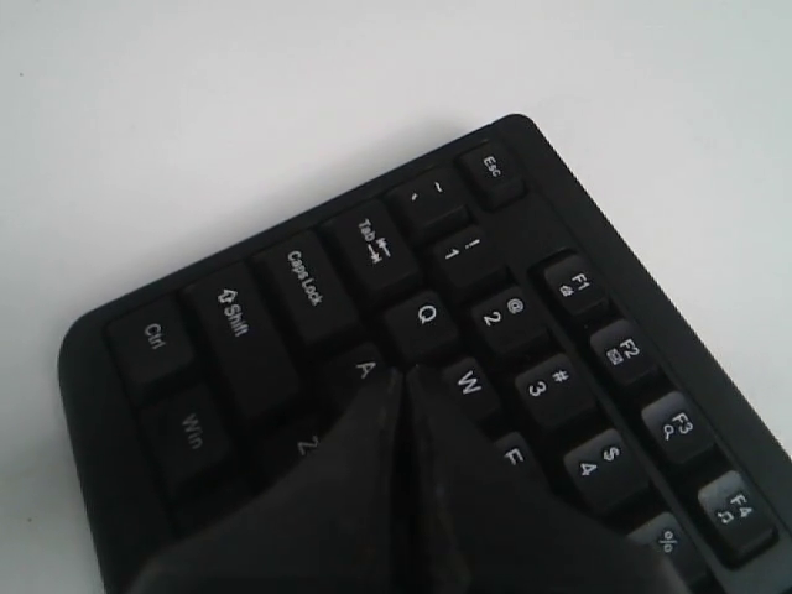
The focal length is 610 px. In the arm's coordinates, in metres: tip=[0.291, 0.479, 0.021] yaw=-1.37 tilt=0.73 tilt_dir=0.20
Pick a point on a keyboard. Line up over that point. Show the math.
Keyboard: at (303, 280)
Where the gripper would land: (397, 457)
Gap right in the picture ≈ -0.025 m
Gap up in the picture ≈ 0.040 m
Picture right, in the arm's axes = (cos(yaw), sin(yaw)) = (cos(-1.37), sin(-1.37)) = (0.199, -0.980)
Picture up, in the arm's axes = (-sin(yaw), cos(yaw)) = (0.980, 0.199)
Move = gap right · picture right + gap up · picture up = -0.025 · (0.199, -0.980) + 0.040 · (0.980, 0.199) = (0.034, 0.032) m
Target = tip + move = (0.291, 0.479) + (0.034, 0.032) = (0.325, 0.511) m
Distance to move = √(0.034² + 0.032²) = 0.047 m
Lined up already (within 0.02 m)? 0.047 ≥ 0.02, so no
